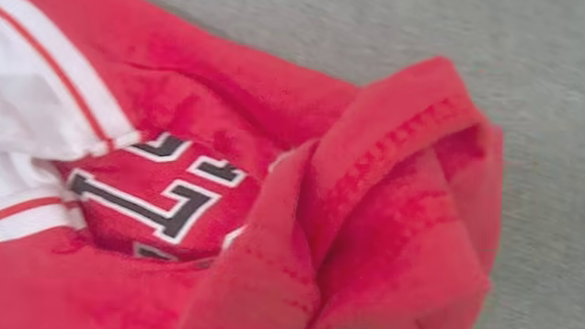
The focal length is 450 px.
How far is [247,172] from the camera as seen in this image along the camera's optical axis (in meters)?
0.183

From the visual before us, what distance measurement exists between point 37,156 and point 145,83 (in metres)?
0.056

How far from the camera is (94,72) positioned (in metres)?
0.184

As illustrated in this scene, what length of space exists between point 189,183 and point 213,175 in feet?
0.035

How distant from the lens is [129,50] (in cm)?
19.1

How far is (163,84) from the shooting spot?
187 mm

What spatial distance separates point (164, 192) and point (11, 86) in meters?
0.072

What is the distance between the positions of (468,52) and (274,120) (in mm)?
81

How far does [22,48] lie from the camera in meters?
0.187

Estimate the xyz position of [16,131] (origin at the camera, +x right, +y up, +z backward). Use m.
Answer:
(-0.110, 0.013, -0.181)

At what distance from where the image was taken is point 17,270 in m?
0.191

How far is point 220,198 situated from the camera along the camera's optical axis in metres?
0.186

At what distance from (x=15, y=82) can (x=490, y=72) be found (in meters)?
0.188

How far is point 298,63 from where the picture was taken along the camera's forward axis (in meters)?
0.190

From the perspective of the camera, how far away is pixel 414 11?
7.32 inches

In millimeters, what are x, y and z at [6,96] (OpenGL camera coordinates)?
(-113, 27, -180)

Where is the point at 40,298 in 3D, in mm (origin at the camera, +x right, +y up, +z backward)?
(-108, -57, -189)

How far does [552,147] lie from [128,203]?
17.1 cm
